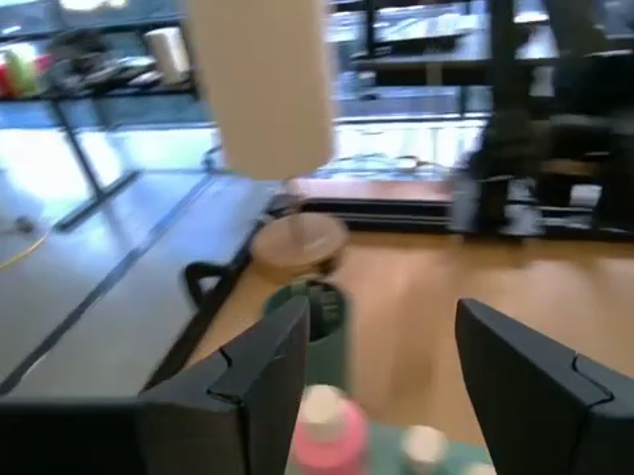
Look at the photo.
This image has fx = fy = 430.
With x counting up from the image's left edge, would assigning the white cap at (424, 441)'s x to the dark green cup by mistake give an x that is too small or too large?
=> too large
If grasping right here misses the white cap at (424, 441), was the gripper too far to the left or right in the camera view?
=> left
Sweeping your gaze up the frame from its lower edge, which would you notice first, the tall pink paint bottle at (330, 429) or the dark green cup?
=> the tall pink paint bottle
